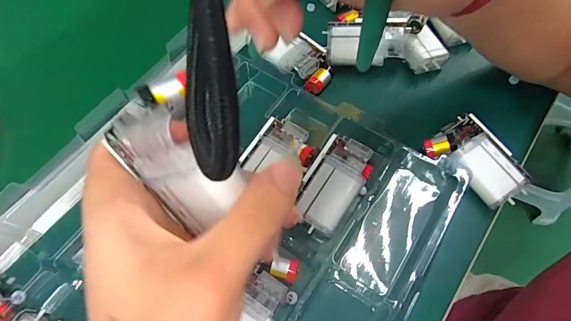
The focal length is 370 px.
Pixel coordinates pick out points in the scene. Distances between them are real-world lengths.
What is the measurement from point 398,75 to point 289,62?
11.2cm

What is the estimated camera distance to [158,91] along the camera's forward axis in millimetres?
174

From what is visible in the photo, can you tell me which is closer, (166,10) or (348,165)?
(348,165)

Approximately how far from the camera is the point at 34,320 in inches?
10.31

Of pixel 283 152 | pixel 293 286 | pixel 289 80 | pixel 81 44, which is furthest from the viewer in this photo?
pixel 81 44

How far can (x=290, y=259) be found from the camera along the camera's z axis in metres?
0.288

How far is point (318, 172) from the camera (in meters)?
0.302

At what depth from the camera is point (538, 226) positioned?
1.005 metres

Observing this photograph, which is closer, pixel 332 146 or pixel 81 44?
pixel 332 146

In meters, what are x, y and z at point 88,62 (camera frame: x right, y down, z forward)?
(-0.455, -0.228, 0.869)

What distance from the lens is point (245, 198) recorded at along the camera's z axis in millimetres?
141

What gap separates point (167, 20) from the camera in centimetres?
87.3

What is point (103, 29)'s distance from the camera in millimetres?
854

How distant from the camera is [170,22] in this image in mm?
879

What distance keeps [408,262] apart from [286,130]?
0.154 meters

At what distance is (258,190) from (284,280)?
157 mm

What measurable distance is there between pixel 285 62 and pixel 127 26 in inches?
25.93

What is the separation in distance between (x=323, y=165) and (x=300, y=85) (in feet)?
0.337

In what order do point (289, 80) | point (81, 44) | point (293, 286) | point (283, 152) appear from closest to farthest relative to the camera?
point (293, 286) < point (283, 152) < point (289, 80) < point (81, 44)

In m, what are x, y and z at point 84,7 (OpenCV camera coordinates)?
(-0.438, -0.333, 0.818)

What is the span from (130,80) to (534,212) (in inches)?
42.82

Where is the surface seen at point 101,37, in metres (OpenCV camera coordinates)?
(-0.422, -0.281, 0.860)
